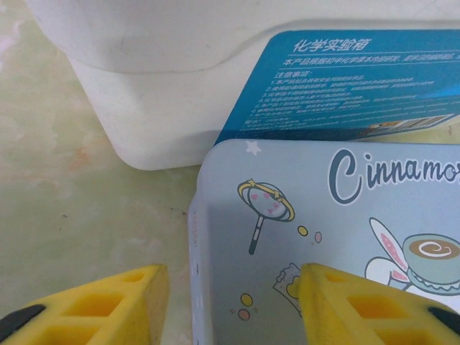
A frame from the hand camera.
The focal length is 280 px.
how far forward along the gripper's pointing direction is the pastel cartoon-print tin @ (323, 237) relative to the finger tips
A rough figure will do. ~1 centimeter
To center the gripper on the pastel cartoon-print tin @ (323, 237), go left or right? right
